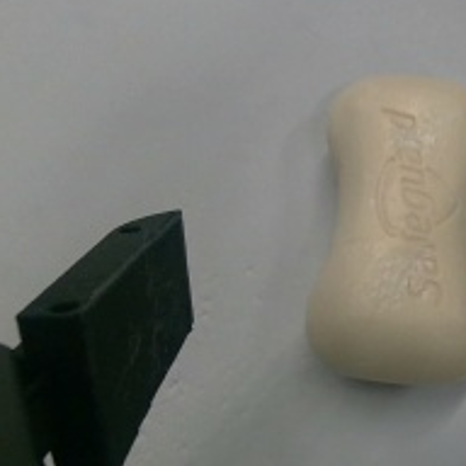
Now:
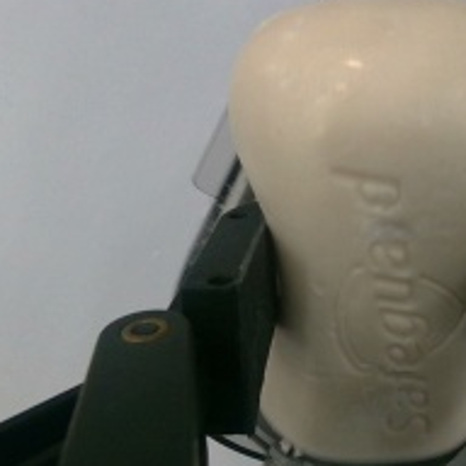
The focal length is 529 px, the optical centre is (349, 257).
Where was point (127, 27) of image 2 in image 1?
out of view
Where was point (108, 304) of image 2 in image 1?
out of view
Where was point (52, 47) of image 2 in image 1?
out of view
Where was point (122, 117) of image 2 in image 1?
out of view
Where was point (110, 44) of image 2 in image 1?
out of view
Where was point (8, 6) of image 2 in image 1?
out of view
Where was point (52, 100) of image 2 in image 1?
out of view
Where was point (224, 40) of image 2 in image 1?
out of view
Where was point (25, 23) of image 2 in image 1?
out of view
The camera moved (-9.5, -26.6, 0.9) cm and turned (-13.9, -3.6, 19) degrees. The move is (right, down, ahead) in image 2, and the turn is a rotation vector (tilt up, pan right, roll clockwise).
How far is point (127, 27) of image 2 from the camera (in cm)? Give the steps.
In image 1: out of view, so can't triangulate
Depth ≈ 19.0 cm
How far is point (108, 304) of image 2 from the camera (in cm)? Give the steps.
In image 1: out of view, so can't triangulate
Depth ≈ 18.5 cm
